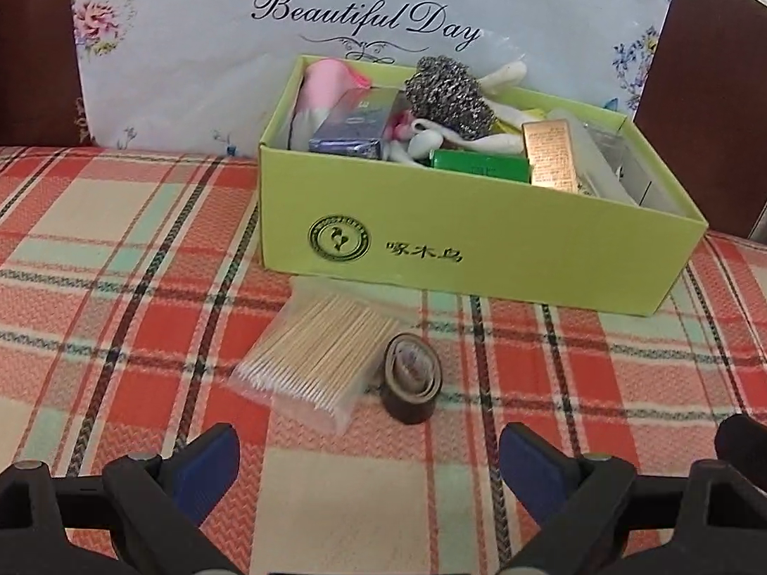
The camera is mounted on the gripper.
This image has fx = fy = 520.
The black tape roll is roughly 3.1 cm across.
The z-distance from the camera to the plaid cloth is 28.5 cm.
